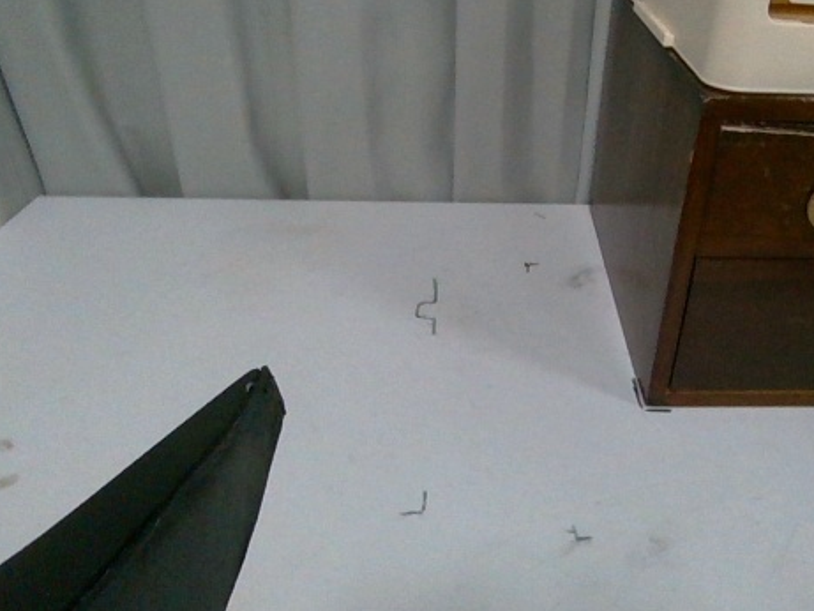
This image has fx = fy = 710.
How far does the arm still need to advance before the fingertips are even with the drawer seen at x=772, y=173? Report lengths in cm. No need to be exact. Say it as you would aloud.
twenty-six centimetres
